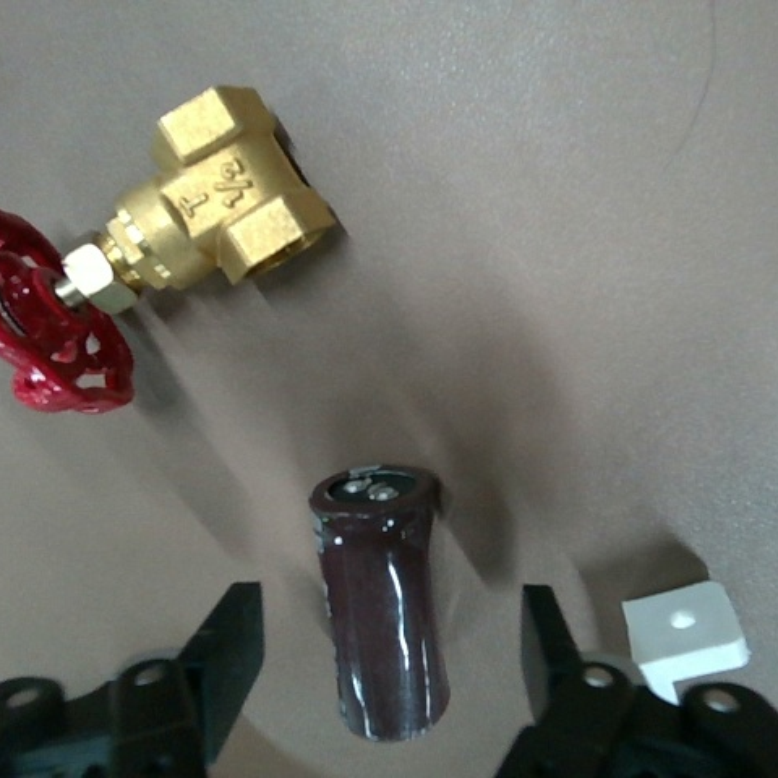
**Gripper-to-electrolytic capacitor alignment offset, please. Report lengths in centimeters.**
0.1 centimetres left / 1.3 centimetres up

